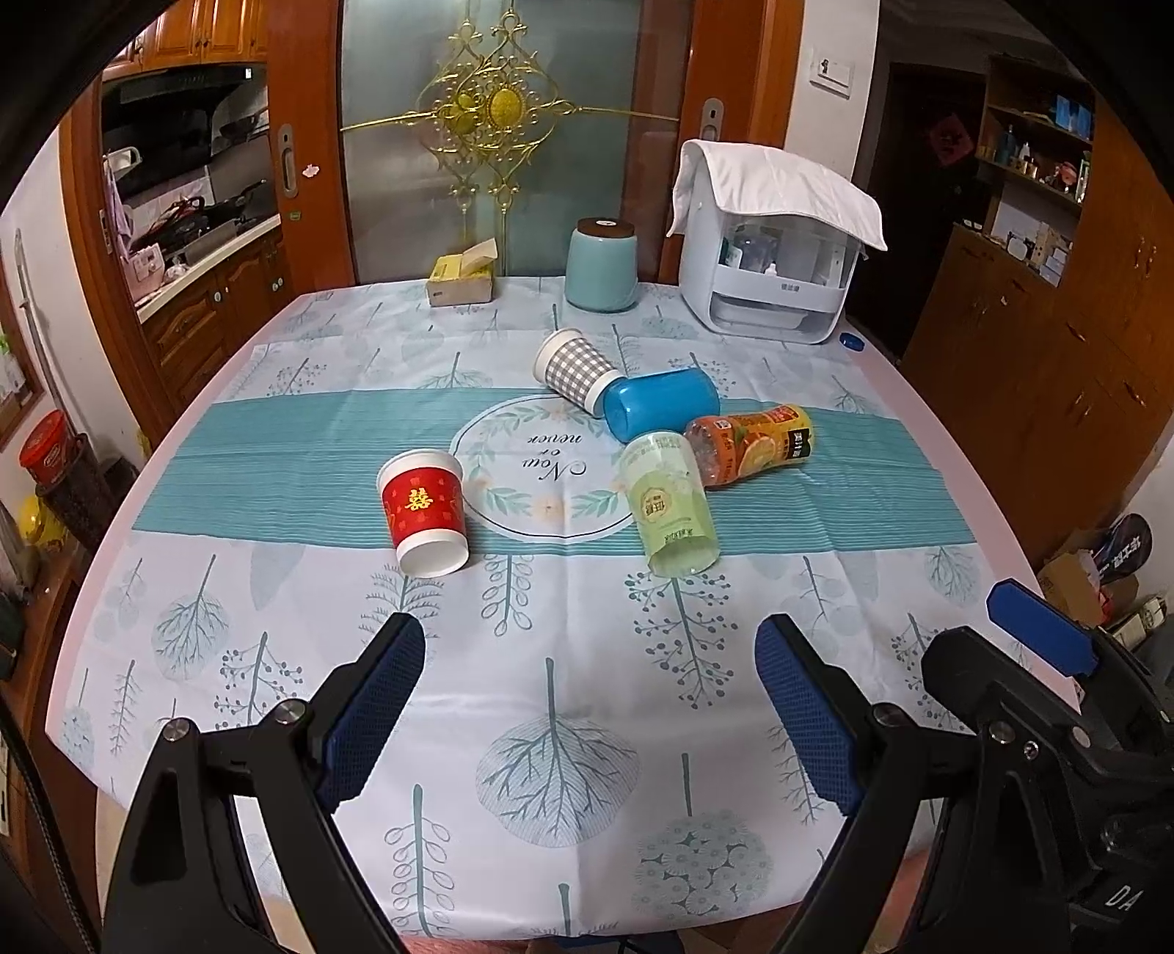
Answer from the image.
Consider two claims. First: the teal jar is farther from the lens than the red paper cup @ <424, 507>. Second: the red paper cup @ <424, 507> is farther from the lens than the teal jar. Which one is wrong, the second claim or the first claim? the second claim
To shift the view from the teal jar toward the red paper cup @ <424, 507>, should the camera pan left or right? left
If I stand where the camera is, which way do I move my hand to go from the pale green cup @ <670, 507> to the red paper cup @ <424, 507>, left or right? left
